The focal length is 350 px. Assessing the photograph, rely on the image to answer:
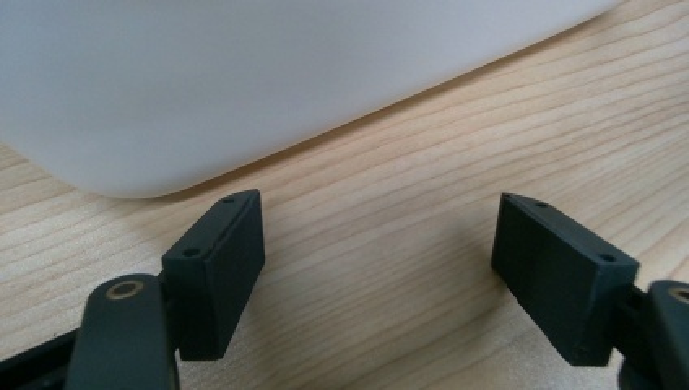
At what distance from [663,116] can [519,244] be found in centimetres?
10.7

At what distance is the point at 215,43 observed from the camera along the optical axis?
0.08 m

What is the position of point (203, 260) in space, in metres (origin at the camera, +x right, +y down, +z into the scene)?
(-0.025, 0.011, 0.061)

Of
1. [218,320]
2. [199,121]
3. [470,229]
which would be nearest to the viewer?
[218,320]

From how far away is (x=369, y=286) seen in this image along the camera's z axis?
0.10m

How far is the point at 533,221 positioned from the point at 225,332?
6.8cm

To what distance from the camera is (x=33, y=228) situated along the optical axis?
11.0 cm

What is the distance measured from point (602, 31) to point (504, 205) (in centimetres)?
13.3

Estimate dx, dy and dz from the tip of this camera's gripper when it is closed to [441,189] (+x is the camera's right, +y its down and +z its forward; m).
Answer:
(0.023, -0.010, 0.006)

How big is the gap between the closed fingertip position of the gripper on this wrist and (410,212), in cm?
1.2

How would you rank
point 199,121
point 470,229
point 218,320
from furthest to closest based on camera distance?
point 470,229 → point 199,121 → point 218,320

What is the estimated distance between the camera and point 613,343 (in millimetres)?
62

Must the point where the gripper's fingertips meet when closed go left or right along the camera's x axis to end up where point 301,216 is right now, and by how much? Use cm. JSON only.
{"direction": "left", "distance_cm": 2.4}

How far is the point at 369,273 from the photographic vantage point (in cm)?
10.5

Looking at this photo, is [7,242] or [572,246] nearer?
[572,246]

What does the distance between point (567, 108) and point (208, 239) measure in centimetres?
14.0

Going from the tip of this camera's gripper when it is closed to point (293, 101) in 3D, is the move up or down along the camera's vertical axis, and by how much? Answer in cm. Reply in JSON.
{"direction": "up", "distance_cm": 3.4}

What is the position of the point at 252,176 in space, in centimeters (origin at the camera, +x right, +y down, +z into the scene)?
(-3.2, -0.7, 12.1)

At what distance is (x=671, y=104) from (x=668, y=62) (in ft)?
0.09

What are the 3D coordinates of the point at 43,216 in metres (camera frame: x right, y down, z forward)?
(-0.097, 0.007, 0.112)

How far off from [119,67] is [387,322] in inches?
3.55

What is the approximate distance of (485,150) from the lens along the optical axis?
128mm

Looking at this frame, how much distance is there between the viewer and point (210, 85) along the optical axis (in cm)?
8.6

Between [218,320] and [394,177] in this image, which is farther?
[394,177]

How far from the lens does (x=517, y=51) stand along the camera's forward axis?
15.3cm

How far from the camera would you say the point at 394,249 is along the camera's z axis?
10.9 centimetres
